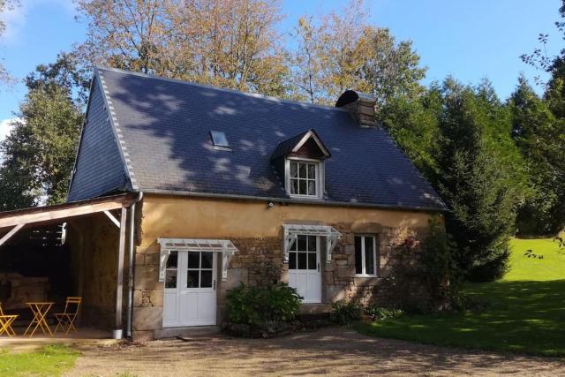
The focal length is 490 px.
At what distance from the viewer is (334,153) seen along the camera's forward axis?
49.4 ft

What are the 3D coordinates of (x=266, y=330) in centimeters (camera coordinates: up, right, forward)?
(-315, -36, 1084)

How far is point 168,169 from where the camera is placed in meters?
11.5

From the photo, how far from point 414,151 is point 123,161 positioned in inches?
735

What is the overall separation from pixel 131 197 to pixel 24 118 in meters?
17.7

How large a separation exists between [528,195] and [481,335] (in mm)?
16640

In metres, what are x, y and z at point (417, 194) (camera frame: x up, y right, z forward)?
(-0.19, 4.12, 14.97)

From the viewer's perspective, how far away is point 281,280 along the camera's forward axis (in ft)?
40.2

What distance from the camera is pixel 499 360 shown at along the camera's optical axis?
26.7 feet

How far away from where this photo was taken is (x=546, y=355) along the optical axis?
8.38 m

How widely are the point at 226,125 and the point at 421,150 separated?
15383 mm

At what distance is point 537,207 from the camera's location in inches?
860

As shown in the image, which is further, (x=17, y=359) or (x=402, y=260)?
(x=402, y=260)

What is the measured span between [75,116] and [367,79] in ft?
58.2

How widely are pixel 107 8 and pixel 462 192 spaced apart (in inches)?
755

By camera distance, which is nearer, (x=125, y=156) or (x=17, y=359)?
(x=17, y=359)

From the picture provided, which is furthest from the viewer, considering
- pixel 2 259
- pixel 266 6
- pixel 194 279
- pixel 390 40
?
pixel 390 40

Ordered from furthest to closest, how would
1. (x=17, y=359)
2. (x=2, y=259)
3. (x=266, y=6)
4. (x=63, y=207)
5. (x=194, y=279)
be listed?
(x=266, y=6) → (x=2, y=259) → (x=194, y=279) → (x=63, y=207) → (x=17, y=359)

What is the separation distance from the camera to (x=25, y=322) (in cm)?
1232

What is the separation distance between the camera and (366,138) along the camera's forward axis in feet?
55.2

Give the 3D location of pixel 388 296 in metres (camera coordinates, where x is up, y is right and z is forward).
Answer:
(-3.06, 3.03, 13.91)

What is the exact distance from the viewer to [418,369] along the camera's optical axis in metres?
7.51

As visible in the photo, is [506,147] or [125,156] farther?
[506,147]
